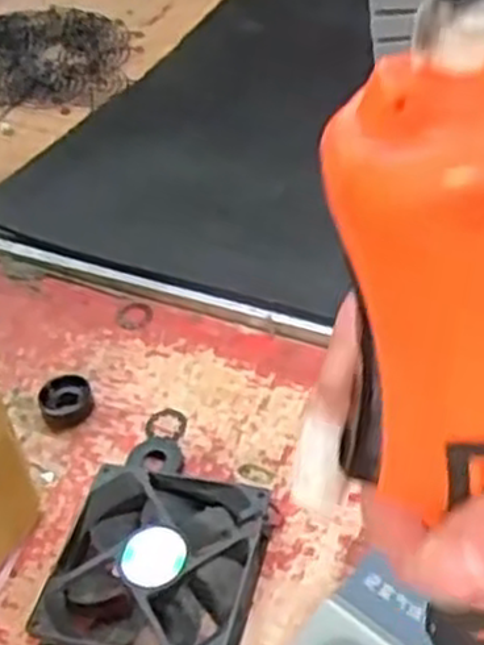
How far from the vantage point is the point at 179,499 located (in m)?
0.49

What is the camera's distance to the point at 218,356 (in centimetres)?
58.2

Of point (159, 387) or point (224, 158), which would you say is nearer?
point (159, 387)

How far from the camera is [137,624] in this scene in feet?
1.46

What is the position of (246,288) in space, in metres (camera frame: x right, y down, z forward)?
(0.003, -0.022, 0.597)

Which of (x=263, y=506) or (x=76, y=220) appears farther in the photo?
(x=76, y=220)

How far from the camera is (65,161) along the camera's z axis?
742 mm

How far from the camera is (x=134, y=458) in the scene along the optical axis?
0.53m

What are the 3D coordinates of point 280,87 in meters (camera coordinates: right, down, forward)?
(0.034, -0.211, 0.817)

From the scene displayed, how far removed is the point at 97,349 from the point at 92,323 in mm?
25

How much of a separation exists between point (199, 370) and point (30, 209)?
208 mm

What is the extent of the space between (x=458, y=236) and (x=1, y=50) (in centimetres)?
87.4

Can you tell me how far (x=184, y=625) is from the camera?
0.44 meters

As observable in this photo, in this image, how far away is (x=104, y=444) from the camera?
54.5 cm

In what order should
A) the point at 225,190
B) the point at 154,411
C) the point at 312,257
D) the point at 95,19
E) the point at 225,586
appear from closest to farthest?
the point at 225,586 → the point at 154,411 → the point at 312,257 → the point at 225,190 → the point at 95,19

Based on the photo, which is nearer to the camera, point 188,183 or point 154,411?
point 154,411

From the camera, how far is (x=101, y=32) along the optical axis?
0.93m

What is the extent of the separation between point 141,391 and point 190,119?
0.29 m

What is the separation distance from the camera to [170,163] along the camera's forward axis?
0.72m

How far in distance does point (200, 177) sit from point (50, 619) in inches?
14.49

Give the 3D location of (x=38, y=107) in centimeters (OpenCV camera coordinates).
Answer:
(-18.4, -19.5, 84.2)

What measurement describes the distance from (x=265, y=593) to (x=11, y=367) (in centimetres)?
23.5

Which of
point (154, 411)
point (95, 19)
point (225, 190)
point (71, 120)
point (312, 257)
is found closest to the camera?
point (154, 411)
